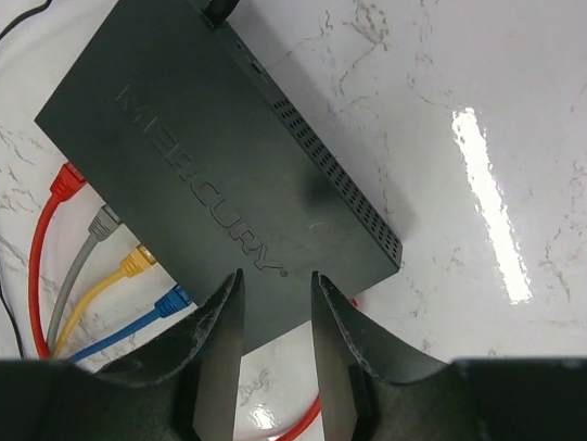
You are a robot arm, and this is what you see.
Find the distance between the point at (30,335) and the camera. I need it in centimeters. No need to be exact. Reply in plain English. 31cm or so.
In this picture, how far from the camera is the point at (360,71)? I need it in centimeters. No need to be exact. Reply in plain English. Estimated at 18cm.
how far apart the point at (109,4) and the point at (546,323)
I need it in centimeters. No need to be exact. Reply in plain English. I'd say 25cm.
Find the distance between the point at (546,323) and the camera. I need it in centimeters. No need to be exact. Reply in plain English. It's about 20cm away.
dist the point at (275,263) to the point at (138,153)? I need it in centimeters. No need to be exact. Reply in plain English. About 8cm apart.
